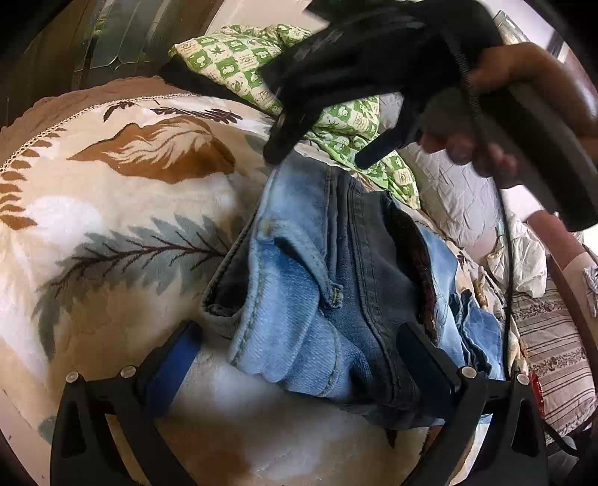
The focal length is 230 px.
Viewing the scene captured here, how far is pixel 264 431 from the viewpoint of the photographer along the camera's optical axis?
0.087 m

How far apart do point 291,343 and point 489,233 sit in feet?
3.064

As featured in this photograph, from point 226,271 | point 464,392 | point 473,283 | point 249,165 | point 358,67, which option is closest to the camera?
point 464,392

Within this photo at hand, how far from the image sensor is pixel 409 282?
0.430ft

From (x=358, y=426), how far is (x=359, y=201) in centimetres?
15.1

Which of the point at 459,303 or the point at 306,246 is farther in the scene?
the point at 459,303

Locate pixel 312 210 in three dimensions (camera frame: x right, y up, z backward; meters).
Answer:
(0.008, 0.027, -0.129)

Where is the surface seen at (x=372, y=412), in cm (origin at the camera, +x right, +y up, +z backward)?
(4.6, -9.5, -11.2)

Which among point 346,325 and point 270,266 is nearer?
point 270,266

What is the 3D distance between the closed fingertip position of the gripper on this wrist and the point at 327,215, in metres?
0.062

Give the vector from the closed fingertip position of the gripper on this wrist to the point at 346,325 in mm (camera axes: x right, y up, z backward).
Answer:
(22, 4, 32)

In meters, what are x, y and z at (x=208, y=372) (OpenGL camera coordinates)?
(-0.042, -0.054, -0.092)

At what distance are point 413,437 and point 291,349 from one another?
137mm

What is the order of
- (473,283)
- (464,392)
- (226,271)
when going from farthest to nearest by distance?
1. (473,283)
2. (226,271)
3. (464,392)

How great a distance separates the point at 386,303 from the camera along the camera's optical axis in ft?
0.378

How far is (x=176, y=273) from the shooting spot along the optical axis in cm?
11.3

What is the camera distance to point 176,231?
0.418 feet

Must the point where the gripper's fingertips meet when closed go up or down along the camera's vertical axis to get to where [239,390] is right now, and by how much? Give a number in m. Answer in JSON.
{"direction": "down", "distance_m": 0.029}

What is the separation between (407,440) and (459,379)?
102 millimetres

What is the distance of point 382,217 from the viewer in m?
0.155

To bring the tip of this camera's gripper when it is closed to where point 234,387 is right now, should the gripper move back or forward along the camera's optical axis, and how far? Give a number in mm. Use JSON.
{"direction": "back", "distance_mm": 36}

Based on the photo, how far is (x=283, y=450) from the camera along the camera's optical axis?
0.084 metres

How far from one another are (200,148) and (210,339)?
0.159 metres

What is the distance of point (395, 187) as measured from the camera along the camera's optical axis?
51.0 centimetres

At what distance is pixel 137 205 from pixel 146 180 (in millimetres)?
28

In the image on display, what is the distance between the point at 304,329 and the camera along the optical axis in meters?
0.072

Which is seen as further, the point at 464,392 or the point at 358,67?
the point at 358,67
